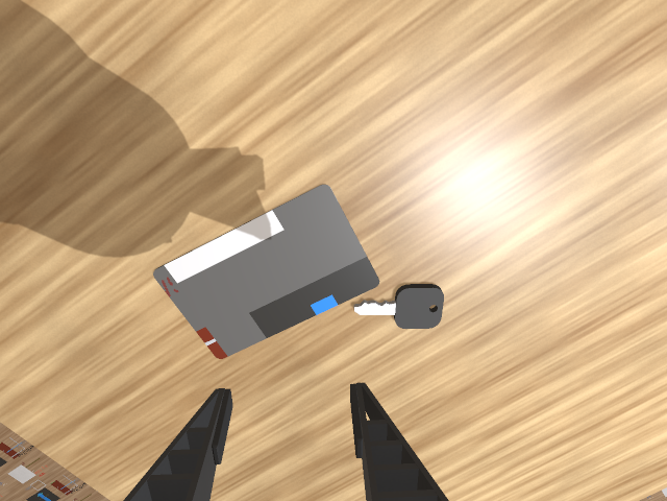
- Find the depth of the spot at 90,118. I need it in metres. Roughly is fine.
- approx. 0.18 metres
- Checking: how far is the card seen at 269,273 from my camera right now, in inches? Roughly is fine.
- approx. 8 inches
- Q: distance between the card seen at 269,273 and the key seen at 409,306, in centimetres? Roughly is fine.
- approx. 6 centimetres
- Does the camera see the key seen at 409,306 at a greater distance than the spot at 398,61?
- yes
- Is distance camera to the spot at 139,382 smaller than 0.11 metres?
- no
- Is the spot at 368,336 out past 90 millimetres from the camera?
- yes
